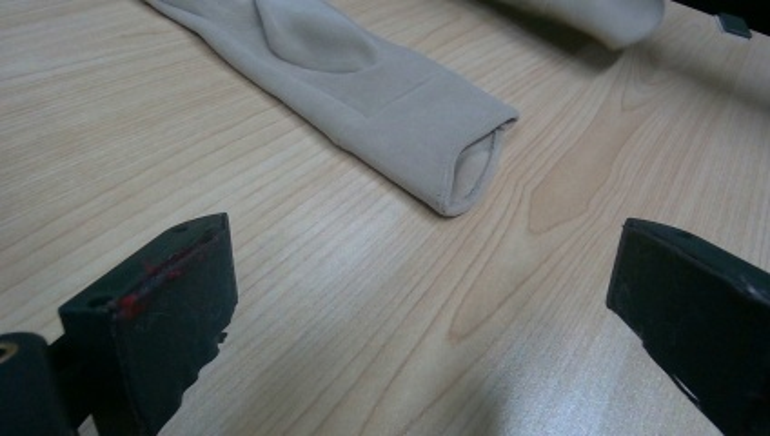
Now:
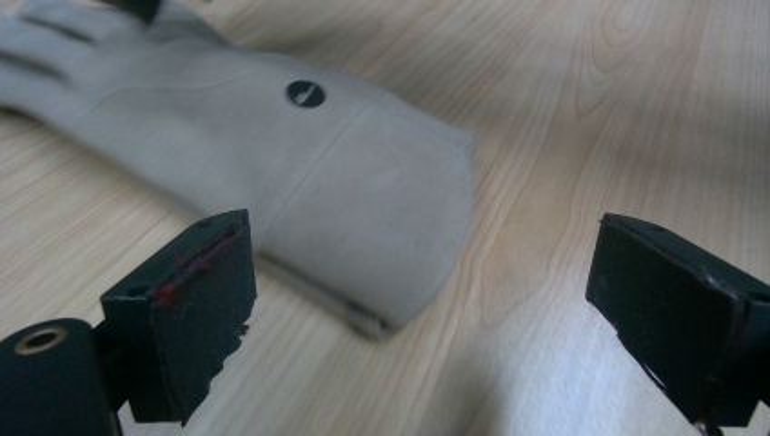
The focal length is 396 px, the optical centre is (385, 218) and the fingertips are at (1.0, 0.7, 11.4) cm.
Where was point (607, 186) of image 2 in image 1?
[644, 160]
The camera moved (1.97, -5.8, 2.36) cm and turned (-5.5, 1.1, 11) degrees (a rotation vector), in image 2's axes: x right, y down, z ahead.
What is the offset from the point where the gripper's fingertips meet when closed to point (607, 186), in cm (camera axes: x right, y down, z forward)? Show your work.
In image 1: (644, 160)
Lens distortion: small
Without the rotation = (644, 160) rotated by (5.5, -1.1, -11) degrees = (620, 73)
Parallax in y = 73 - 186 = -113 px
Pixels from centre = 73 - 218 = -145 px
Depth = (focal length * move down - pixels from centre * move ahead) / parallax = (396 * (-5.8) - (-145) * 2.36) / (-113) = (-2296.8 - (-342.2)) / (-113) = -1954.6 / (-113) = 17.3 cm
Right of the camera = (x - centre x) * depth / focal length = (607 - 385) * 17.3 / 396 = 9.7 cm
Down from the camera = (y - centre y) * depth / focal length = (186 - 218) * 17.3 / 396 = -1.4 cm
From the fingertips = (right, down, depth) - fingertips = (9.7, -1.4, 17.3) - (1.0, 0.7, 11.4) = (8.7, -2.1, 5.9) cm
Would closing now pinch that exact spot? no
